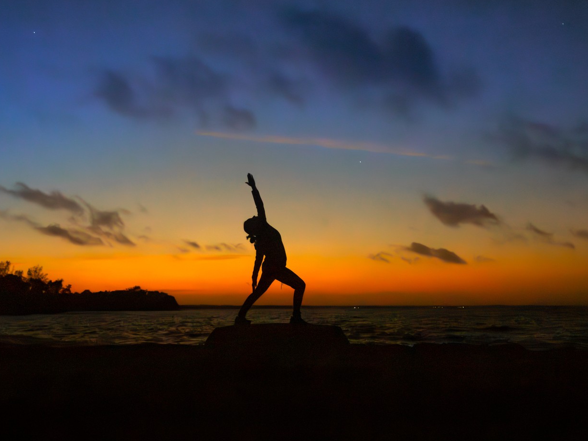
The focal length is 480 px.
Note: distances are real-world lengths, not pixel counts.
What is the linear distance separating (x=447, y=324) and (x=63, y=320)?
3165 centimetres

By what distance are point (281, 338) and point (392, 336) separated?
34.9 ft

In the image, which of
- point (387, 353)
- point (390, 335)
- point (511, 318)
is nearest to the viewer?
point (387, 353)

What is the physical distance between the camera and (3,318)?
49656mm

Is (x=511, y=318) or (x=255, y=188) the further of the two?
(x=511, y=318)

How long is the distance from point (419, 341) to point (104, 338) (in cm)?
1086

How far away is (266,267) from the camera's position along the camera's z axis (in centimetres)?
1056

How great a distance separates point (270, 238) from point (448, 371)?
4911 millimetres

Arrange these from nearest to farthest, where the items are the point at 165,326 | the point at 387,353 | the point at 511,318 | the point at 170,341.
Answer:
the point at 387,353 < the point at 170,341 < the point at 165,326 < the point at 511,318

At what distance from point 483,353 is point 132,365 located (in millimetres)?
6230

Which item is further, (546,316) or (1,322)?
(546,316)

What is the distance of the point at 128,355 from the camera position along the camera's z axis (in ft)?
28.7

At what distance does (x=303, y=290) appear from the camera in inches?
424

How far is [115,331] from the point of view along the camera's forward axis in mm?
22230

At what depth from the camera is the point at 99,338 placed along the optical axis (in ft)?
54.3

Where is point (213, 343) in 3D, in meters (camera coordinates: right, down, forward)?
(-1.71, 2.62, 10.13)

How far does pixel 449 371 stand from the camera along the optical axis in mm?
6778

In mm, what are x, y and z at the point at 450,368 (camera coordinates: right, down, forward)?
(2255, 2143, 7096)

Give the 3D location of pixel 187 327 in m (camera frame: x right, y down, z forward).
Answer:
(-6.33, 6.35, 28.23)

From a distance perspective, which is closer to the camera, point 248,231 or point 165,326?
point 248,231

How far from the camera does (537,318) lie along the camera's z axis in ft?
133

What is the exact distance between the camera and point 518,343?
15.2m

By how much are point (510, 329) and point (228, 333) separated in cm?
1746
